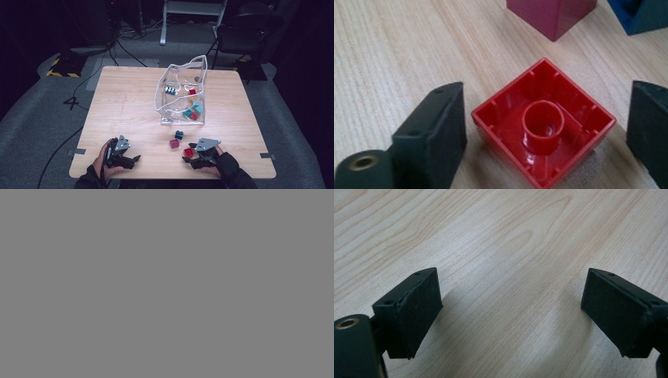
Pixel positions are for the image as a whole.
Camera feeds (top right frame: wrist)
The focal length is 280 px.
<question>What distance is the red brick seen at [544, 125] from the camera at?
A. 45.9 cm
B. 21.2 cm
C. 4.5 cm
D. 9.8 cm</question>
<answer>D.</answer>
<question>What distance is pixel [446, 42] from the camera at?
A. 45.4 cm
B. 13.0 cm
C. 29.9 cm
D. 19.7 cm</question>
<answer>B.</answer>
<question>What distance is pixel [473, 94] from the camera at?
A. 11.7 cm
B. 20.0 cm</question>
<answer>A.</answer>
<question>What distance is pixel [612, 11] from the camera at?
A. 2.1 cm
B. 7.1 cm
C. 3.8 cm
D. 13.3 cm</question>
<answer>D.</answer>
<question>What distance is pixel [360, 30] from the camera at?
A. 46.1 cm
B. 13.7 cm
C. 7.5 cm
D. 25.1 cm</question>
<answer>B.</answer>
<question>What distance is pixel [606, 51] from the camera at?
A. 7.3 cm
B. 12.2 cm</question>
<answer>B.</answer>
